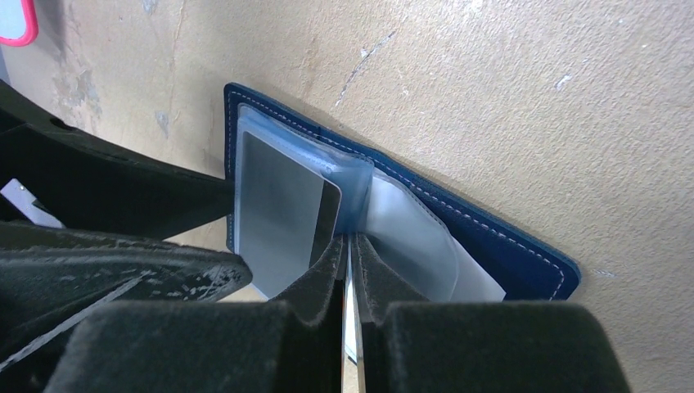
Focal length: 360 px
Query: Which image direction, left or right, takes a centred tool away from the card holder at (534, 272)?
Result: left
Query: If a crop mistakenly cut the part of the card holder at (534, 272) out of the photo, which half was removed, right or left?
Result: right
